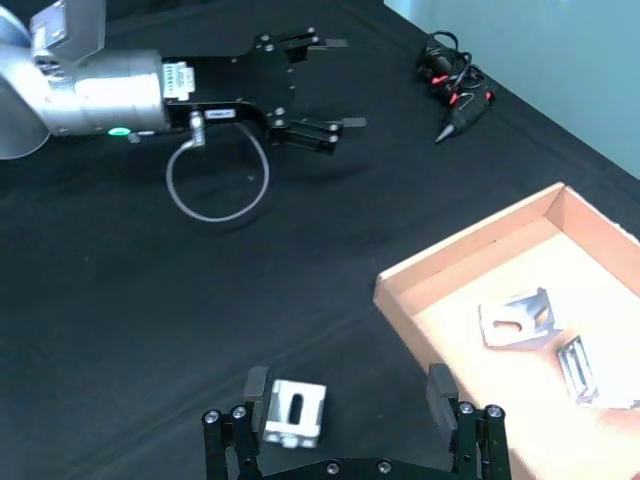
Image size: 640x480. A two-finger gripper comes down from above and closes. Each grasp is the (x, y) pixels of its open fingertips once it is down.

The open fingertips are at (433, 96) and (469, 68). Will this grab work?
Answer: Yes

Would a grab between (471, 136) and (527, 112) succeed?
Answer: No

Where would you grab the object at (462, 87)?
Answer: [[423, 87], [492, 86]]

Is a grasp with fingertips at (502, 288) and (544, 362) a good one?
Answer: Yes

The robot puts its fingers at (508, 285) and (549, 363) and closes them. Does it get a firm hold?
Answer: Yes

